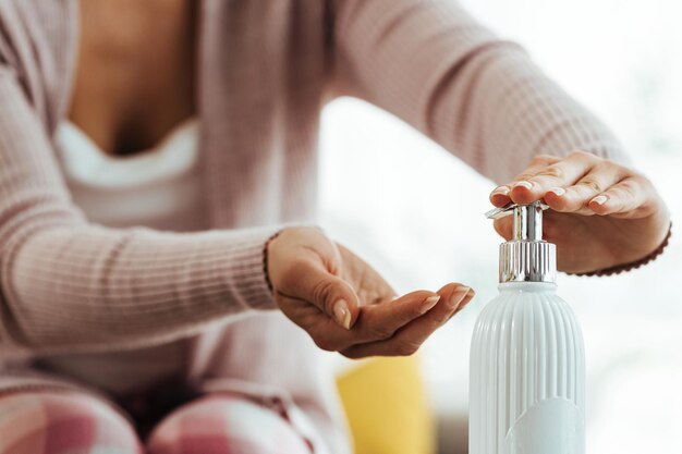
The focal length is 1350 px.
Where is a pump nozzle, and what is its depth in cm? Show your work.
Position in the image: (525, 245)
Edge pixels: (518, 204), (533, 281)
Size in pixels = √((533 - 518)² + (281 - 204)²) = 78 px
Real size ≈ 4.6 cm
Distance from the camera = focal length · real size / size in pixels = 1350 · 4.6 / 78 = 79.6 cm
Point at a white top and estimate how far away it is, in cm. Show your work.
Position in the image: (135, 180)
Edge pixels: (62, 167), (201, 192)
Size in pixels = √((201 - 62)² + (192 - 167)²) = 141 px
Real size ≈ 13.3 cm
Distance from the camera = focal length · real size / size in pixels = 1350 · 13.3 / 141 = 127.3 cm
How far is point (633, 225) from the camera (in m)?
0.888
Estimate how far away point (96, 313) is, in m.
1.072
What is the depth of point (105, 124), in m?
1.315
